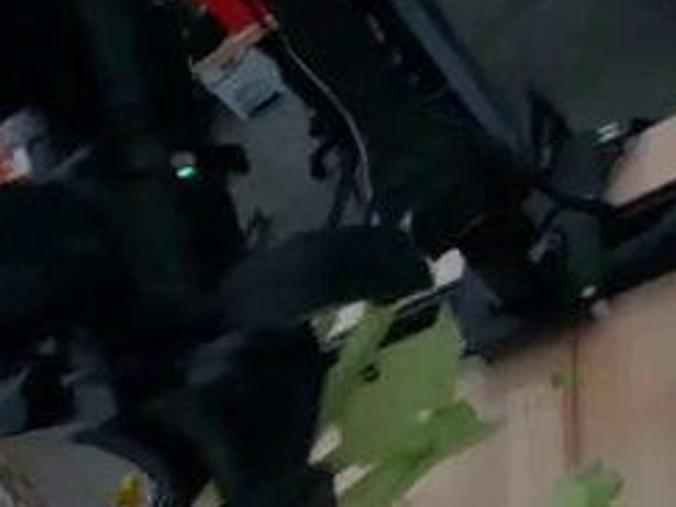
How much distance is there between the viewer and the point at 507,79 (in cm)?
296.5

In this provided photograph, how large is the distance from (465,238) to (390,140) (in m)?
0.08

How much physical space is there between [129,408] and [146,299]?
0.04 m

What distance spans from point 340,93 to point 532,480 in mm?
266

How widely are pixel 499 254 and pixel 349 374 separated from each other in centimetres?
33.8

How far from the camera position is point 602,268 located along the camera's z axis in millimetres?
610

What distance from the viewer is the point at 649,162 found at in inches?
27.58

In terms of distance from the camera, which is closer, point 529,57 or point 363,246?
point 363,246

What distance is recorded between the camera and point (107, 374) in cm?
29.8

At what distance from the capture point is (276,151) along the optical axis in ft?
13.17

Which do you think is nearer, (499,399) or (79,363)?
(79,363)

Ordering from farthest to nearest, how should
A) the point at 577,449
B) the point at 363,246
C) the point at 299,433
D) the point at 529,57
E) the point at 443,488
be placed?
the point at 529,57 > the point at 443,488 > the point at 577,449 > the point at 299,433 > the point at 363,246

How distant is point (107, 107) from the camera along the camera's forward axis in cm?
29.7

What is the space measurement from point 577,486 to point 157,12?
0.20 m

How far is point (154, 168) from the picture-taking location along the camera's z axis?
29.2 cm

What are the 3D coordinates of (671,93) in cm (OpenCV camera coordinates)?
(86.0, -42.5, 227.3)

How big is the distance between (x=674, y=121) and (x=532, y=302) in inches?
8.63

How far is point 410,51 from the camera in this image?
101.91 inches

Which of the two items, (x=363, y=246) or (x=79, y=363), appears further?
(x=79, y=363)

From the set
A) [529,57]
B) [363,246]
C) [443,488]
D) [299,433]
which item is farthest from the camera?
[529,57]

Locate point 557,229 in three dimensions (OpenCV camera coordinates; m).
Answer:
(0.160, -0.019, 0.652)

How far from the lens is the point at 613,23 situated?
2748 mm

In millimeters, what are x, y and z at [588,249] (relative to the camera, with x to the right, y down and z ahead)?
(177, -5, 627)
